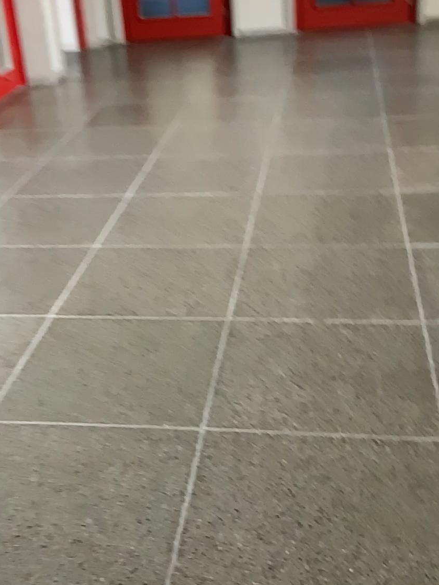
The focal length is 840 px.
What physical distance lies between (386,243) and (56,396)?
1.63 m

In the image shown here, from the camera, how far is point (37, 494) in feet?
7.50

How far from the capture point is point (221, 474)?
232 centimetres

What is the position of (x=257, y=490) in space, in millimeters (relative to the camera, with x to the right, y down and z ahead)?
(97, 519, 2257)

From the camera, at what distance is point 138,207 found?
4.18m

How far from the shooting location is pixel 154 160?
4845mm

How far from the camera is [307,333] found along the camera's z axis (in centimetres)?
296

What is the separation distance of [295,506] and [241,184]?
2.48 m

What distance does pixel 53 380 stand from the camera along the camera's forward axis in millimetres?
2788

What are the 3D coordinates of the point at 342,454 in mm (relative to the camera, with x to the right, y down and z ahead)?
(339, 446, 2367)

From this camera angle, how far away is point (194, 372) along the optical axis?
2.79 metres

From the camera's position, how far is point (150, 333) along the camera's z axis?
3.03 meters

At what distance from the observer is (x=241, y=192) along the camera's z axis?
4.30 meters

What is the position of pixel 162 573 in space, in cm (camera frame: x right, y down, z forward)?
(-13, 66, 201)
